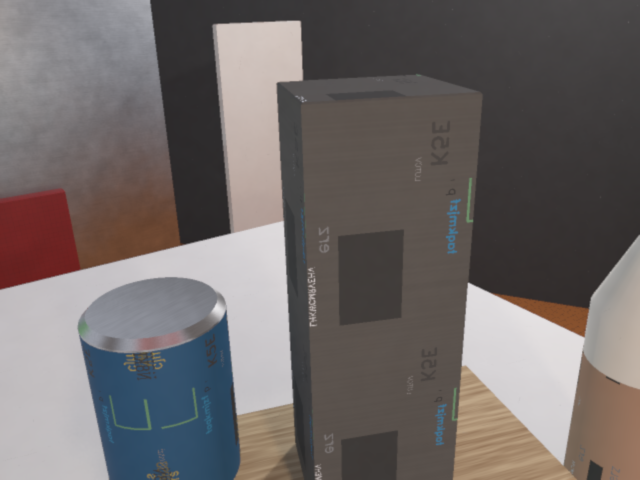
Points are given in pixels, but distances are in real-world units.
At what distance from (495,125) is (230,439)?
222.9cm

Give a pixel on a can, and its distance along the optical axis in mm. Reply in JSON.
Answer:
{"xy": [162, 380], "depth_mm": 275}

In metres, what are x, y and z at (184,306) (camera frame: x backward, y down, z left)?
(-0.298, 0.034, 0.069)

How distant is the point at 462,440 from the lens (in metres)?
0.359

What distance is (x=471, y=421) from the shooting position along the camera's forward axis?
0.375 metres

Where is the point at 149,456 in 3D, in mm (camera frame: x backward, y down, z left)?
(-290, 108, 85)

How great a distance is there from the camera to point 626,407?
1.196 ft

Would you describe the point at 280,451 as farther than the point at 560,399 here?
No

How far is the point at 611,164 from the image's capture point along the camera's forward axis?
7.268 ft

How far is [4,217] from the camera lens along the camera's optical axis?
167.4cm

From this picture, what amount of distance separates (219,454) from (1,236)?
1630mm

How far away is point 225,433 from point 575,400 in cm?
25.1

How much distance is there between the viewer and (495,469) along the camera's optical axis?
336mm

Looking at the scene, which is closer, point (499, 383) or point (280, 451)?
point (280, 451)

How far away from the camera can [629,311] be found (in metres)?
0.351

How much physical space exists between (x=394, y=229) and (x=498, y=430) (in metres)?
0.192

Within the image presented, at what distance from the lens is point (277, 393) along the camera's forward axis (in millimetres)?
606

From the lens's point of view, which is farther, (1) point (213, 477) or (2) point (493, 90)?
(2) point (493, 90)
